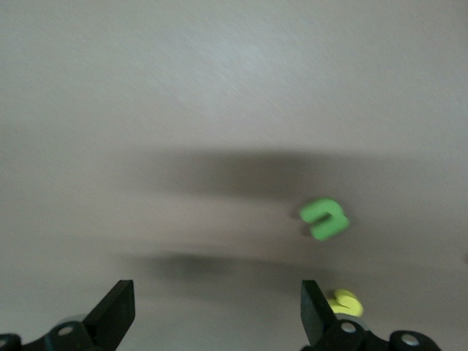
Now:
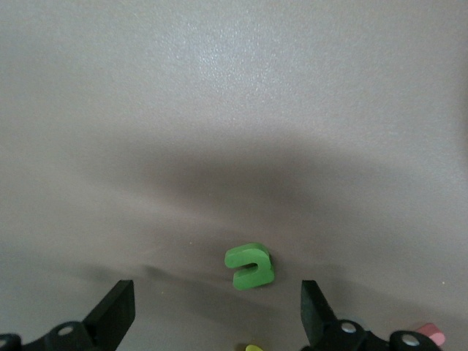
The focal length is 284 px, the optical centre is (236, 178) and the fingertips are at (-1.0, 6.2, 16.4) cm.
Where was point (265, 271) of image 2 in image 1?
[339, 219]
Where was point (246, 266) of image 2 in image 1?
[321, 218]
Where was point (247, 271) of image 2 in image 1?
[323, 222]
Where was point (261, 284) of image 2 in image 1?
[339, 230]
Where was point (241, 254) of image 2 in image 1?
[315, 208]
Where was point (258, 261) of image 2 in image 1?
[331, 210]
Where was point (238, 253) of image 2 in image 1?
[311, 207]
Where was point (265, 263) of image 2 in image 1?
[338, 211]
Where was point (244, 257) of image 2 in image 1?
[318, 209]
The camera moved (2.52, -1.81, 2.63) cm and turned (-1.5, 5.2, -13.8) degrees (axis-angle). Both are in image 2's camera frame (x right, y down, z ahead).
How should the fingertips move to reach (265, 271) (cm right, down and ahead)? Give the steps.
In image 1: (339, 219)
Lens distortion: small
With the camera's turn undone = (339, 219) rotated by (1.5, -5.2, 13.8) degrees = (299, 230)
Disparity in y = 230 - 271 = -41 px
Pixels from centre = 230 - 178 = 52 px
Depth = (focal length * move down - pixels from centre * move ahead) / disparity = (284 * (-1.81) - 52 * 2.63) / (-41) = (-514.04 - 136.76) / (-41) = -650.8 / (-41) = 15.9 cm
Right of the camera = (x - centre x) * depth / focal length = (265 - 236) * 15.9 / 284 = 1.6 cm
Down from the camera = (y - centre y) * depth / focal length = (271 - 178) * 15.9 / 284 = 5.2 cm
Offset = (right, down, depth) - fingertips = (1.6, 5.2, 15.9) - (-1.0, 6.2, 16.4) = (2.6, -1.0, -0.5) cm
Between the fingers? maybe
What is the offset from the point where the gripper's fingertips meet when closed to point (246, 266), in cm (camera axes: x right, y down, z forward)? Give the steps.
In image 1: (321, 218)
Lens distortion: small
With the camera's turn undone = (321, 218) rotated by (1.5, -5.2, 13.8) degrees = (283, 225)
Disparity in y = 225 - 266 = -41 px
Pixels from centre = 225 - 178 = 47 px
Depth = (focal length * move down - pixels from centre * move ahead) / disparity = (284 * (-1.81) - 47 * 2.63) / (-41) = (-514.04 - 123.61) / (-41) = -637.65 / (-41) = 15.6 cm
Right of the camera = (x - centre x) * depth / focal length = (246 - 236) * 15.6 / 284 = 0.5 cm
Down from the camera = (y - centre y) * depth / focal length = (266 - 178) * 15.6 / 284 = 4.8 cm
Offset = (right, down, depth) - fingertips = (0.5, 4.8, 15.6) - (-1.0, 6.2, 16.4) = (1.5, -1.4, -0.8) cm
Between the fingers? maybe
